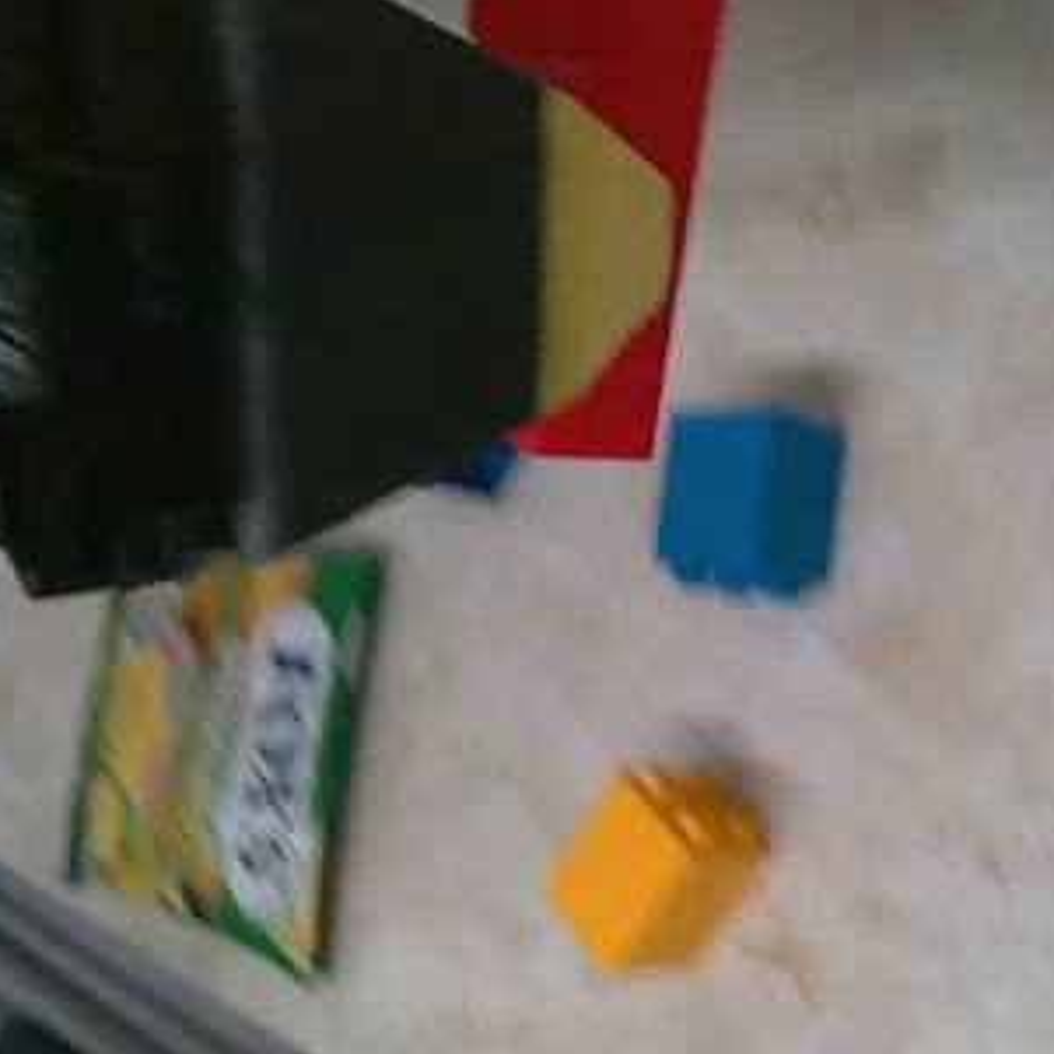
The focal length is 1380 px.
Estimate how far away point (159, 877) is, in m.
0.475
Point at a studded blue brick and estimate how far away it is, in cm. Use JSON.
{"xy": [751, 477], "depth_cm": 31.6}
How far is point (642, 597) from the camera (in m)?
0.375
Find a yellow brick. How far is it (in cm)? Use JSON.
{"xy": [667, 852], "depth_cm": 32.0}
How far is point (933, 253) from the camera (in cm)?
32.9
